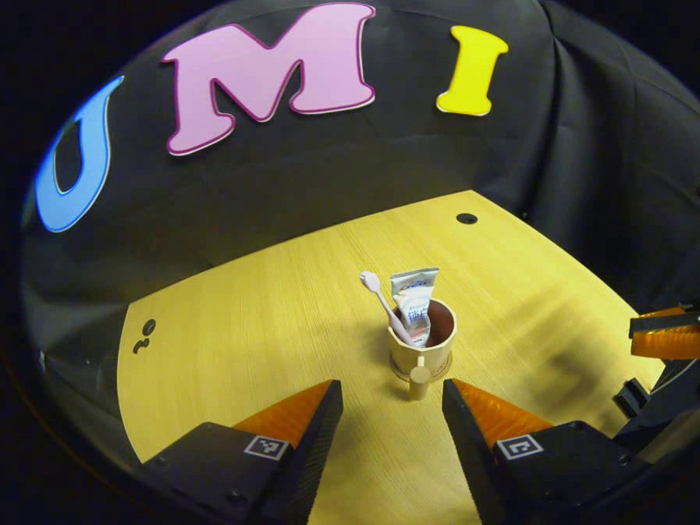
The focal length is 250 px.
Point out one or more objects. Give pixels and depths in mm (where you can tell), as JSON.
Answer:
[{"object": "thin round coaster", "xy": [399, 369]}, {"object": "white toothpaste tube", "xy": [415, 299]}, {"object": "yellow wooden table", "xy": [268, 332], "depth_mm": 404}, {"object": "white toothbrush", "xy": [381, 300]}, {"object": "beige cup", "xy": [431, 343]}]

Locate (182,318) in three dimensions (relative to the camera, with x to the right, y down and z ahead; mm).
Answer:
(-382, 131, 457)

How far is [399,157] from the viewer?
1.649 ft

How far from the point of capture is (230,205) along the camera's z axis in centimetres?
46.1

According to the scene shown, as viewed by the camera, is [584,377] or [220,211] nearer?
[584,377]

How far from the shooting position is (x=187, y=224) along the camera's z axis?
1.461ft

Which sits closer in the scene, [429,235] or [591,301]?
[591,301]

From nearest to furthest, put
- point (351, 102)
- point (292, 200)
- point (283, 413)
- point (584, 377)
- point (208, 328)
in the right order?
point (283, 413), point (584, 377), point (351, 102), point (208, 328), point (292, 200)

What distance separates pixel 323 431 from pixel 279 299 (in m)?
0.393

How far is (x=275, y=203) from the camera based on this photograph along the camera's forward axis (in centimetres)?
50.3

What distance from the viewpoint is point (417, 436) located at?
23.3 centimetres

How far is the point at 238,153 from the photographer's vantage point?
38.0 cm

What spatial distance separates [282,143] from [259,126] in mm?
61

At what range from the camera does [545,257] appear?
1.413 feet

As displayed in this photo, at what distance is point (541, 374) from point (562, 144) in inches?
29.46

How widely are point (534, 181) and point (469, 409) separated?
0.883 m

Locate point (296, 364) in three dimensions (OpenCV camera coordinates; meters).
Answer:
(-0.088, 0.175, 0.349)

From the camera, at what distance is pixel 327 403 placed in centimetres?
10.8
